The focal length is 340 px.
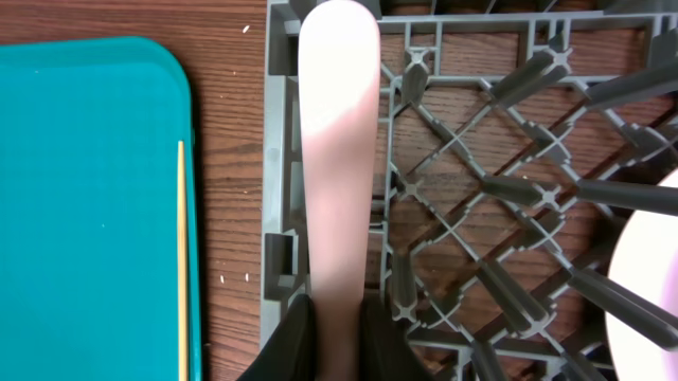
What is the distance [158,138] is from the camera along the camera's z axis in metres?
0.263

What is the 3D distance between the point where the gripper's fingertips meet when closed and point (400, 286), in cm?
7.4

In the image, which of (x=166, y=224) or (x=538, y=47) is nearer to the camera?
(x=538, y=47)

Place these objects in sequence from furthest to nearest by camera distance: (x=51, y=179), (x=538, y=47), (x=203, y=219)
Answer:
1. (x=51, y=179)
2. (x=203, y=219)
3. (x=538, y=47)

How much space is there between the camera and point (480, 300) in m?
0.228

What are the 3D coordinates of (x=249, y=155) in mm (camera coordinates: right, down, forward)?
(-64, -25, 253)

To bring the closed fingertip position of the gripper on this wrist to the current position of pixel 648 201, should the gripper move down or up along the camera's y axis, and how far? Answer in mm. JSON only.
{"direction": "up", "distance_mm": 29}

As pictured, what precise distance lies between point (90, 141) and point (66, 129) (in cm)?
2.5

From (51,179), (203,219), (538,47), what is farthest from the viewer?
(51,179)

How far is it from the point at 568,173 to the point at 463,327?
0.368ft

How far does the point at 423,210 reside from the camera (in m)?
0.232

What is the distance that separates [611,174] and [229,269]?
0.850ft

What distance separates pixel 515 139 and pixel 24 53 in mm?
372

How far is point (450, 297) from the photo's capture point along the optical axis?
211 mm

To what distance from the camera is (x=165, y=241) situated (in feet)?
0.876

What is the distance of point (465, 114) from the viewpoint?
0.224m

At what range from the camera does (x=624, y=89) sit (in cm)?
16.1

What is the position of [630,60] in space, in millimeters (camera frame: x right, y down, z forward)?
(177, -77, 205)

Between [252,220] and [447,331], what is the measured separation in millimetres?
156

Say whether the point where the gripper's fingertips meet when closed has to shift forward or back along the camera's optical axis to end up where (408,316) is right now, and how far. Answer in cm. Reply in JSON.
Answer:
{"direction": "forward", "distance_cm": 4.9}

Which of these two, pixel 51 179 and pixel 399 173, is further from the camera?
pixel 51 179

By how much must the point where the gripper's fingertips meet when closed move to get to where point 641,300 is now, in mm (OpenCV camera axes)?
(137, 15, 58)

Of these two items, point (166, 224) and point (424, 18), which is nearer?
point (424, 18)

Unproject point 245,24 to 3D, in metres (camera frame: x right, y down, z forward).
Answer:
(-0.066, -0.119, 0.248)

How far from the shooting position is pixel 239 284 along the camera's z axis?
0.854 ft

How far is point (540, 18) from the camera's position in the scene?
0.638ft

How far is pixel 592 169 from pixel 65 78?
39.2 cm
